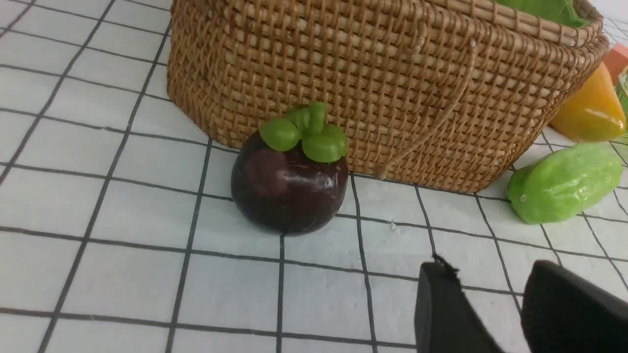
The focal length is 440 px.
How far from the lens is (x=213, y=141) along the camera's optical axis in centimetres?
28.8

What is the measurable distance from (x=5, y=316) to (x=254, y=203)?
0.114 m

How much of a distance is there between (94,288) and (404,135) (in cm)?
18.3

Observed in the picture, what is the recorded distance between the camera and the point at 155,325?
19.7 cm

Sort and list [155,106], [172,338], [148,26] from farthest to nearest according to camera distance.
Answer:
[148,26]
[155,106]
[172,338]

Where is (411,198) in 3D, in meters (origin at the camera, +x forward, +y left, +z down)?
(0.307, -0.065, 0.011)

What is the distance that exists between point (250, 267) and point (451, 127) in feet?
0.463

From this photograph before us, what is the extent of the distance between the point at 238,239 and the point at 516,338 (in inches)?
6.52

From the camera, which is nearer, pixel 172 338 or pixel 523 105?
pixel 172 338

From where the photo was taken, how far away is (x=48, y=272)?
199 mm

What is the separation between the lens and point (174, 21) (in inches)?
10.80

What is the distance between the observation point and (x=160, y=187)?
25.1cm

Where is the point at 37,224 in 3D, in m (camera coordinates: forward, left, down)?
(0.213, 0.134, 0.020)

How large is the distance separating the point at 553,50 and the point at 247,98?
0.545ft

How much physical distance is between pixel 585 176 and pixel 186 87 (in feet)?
0.896

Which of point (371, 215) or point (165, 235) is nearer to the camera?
point (165, 235)

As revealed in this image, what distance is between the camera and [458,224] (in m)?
0.303

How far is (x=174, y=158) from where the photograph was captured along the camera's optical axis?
26.9 centimetres

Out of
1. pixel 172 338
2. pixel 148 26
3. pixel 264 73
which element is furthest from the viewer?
pixel 148 26

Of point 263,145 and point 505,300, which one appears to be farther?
point 505,300

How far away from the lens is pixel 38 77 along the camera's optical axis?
283 millimetres

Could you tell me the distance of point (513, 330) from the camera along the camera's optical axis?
0.255m

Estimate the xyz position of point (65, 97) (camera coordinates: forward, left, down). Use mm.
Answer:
(278, 157, -53)
